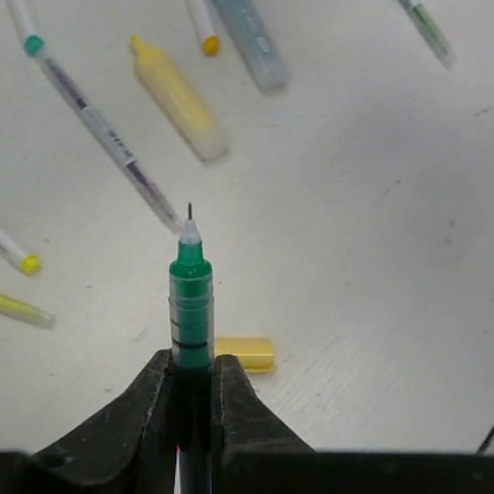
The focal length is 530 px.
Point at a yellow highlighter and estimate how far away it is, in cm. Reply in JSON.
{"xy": [156, 71], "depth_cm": 35.7}
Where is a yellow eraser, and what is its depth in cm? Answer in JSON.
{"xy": [257, 352], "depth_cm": 31.5}
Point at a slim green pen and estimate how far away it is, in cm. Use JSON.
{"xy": [193, 342], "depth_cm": 12.3}
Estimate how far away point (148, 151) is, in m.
0.35
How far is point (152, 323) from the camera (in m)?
0.33
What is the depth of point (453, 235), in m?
0.38
